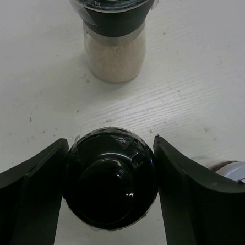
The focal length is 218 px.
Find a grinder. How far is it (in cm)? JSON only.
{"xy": [113, 47], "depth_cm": 17.0}
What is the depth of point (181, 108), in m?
0.238
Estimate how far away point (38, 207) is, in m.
0.087
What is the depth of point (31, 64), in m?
0.249
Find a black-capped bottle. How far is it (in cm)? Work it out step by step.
Pixel: (109, 184)
Endpoints: (110, 127), (110, 229)
Span in pixels = 229 - 127 = 102 px
Actual span ≈ 5.1 cm
Depth = focal length * actual span / span in pixels = 218 * 5.1 / 102 = 10.9 cm
